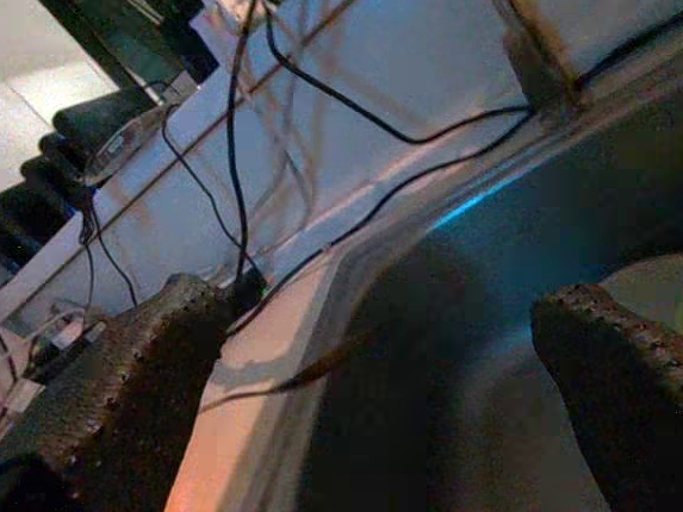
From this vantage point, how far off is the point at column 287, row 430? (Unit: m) Approximately 0.338 m.
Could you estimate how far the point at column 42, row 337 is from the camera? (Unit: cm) 75.6 cm from the camera.
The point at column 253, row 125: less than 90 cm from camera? Yes.
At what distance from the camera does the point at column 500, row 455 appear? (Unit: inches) Approximately 16.2 in.
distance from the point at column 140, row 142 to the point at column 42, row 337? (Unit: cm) ~40.6 cm
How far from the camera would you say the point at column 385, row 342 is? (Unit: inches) It's roughly 17.0 in from the lens.
